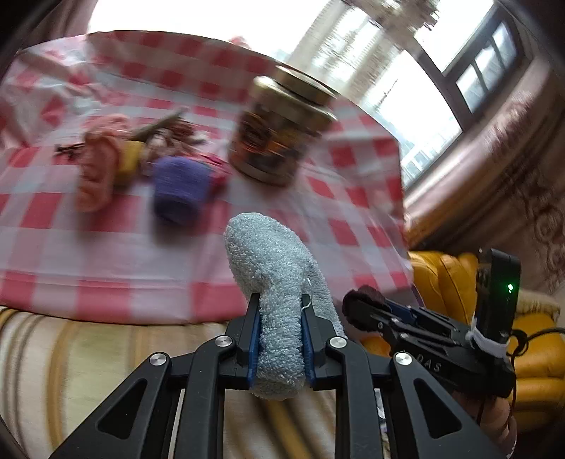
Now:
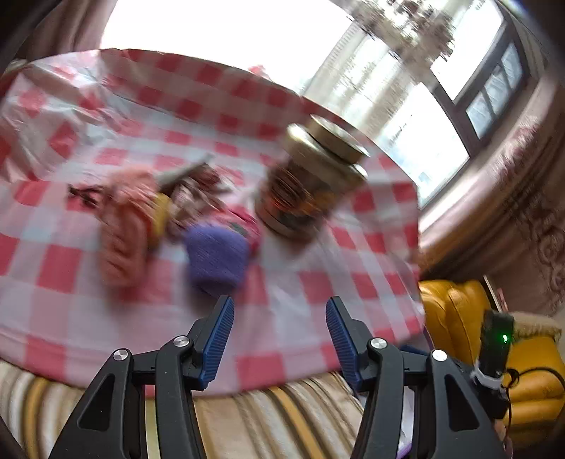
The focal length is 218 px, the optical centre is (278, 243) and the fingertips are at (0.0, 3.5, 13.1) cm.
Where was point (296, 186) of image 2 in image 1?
[262, 126]
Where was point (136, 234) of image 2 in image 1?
[105, 161]
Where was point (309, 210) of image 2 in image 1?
[276, 150]
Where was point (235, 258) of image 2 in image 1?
[194, 182]
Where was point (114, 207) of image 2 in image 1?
[89, 144]
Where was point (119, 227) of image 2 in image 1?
[91, 158]
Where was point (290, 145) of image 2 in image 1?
[257, 92]
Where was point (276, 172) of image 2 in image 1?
[245, 117]
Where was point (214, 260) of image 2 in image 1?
[173, 181]
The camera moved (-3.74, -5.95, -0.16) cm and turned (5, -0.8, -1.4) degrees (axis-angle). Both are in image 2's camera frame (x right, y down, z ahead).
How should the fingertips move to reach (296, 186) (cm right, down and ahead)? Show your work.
Same point in image 1: (262, 126)
Lens distortion: too large to triangulate
Depth ≈ 27.8 cm
Right of the camera ≈ 2.4 cm
Down from the camera ≈ -7.5 cm
From the fingertips = (right, down, depth) − fingertips = (2.4, -7.5, 27.8) − (0.0, 3.5, 13.1) = (2.4, -11.0, 14.7) cm
Is that point where the fingertips would close? no
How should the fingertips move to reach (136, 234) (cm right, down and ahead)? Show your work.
Same point in image 1: (105, 161)
Lens distortion: too large to triangulate
Depth ≈ 15.6 cm
Right of the camera ≈ -12.0 cm
Down from the camera ≈ -0.8 cm
From the fingertips = (right, down, depth) − fingertips = (-12.0, -0.8, 15.6) − (0.0, 3.5, 13.1) = (-12.0, -4.3, 2.5) cm
Is that point where the fingertips would close? no
